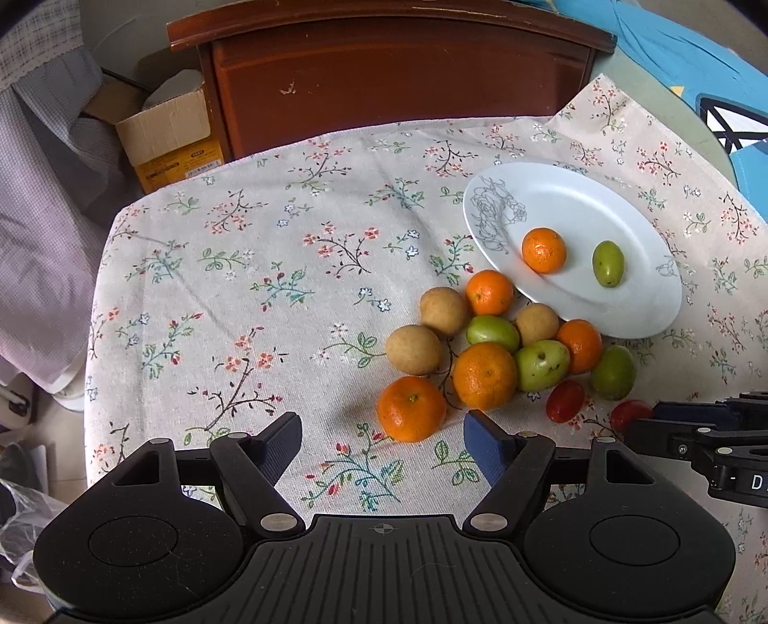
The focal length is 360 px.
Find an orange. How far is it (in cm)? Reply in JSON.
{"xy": [412, 408], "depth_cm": 16.4}
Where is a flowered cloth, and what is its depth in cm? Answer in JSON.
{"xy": [254, 289], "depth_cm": 23.0}
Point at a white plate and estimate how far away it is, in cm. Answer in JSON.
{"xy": [516, 198], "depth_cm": 28.7}
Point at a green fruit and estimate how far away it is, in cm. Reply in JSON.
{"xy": [542, 363], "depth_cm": 17.2}
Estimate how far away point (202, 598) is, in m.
0.038
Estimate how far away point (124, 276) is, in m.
0.230
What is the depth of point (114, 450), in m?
0.158
